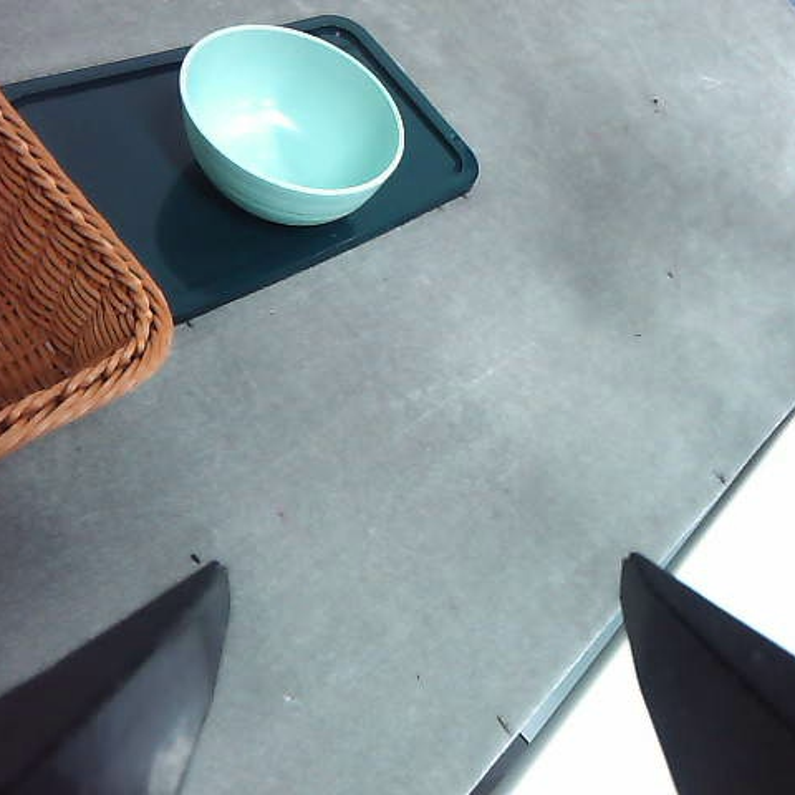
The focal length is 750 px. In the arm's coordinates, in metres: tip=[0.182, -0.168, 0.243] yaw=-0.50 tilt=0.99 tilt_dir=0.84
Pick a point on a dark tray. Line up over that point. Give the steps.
Dark tray: at (108, 123)
Spot straight below the gripper: (249, 776)
Error right in the picture ≈ -0.123 m
Error up in the picture ≈ 0.323 m
Picture right, in the arm's axes = (cos(yaw), sin(yaw)) = (cos(-0.50), sin(-0.50)) = (0.878, -0.479)
Picture up, in the arm's axes = (-sin(yaw), cos(yaw)) = (0.479, 0.878)
Move = error right × picture right + error up × picture up = -0.123 × (0.878, -0.479) + 0.323 × (0.479, 0.878) = (0.047, 0.343) m
Goal = tip + move = (0.182, -0.168) + (0.047, 0.343) = (0.229, 0.175) m
Length of the move = √(0.047² + 0.343²) = 0.346 m
Lined up before moving (within 0.02 m)? 0.346 ≥ 0.02, so no
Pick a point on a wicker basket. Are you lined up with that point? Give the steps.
Wicker basket: at (63, 323)
Spot straight below the gripper: (249, 776)
Error right in the picture ≈ -0.109 m
Error up in the picture ≈ 0.173 m
Picture right, in the arm's axes = (cos(yaw), sin(yaw)) = (cos(-0.50), sin(-0.50)) = (0.878, -0.479)
Picture up, in the arm's axes = (-sin(yaw), cos(yaw)) = (0.479, 0.878)
Move = error right × picture right + error up × picture up = -0.109 × (0.878, -0.479) + 0.173 × (0.479, 0.878) = (-0.013, 0.204) m
Goal = tip + move = (0.182, -0.168) + (-0.013, 0.204) = (0.169, 0.036) m
Length of the move = √((-0.013)² + 0.204²) = 0.204 m
Lined up (within 0.02 m)? 0.204 ≥ 0.02, so no
